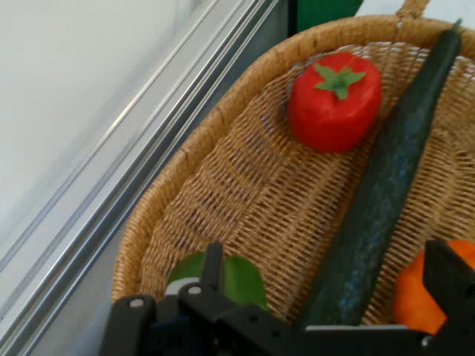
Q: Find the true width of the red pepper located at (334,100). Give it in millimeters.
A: That'd be about 68 mm.
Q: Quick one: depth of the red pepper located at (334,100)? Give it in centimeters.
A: Approximately 33.0 cm.
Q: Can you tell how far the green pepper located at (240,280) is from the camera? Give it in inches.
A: Looks like 11.0 in.
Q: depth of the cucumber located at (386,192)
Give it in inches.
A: 12.2 in or so.
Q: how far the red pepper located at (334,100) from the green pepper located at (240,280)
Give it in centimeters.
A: Estimated: 14.8 cm.
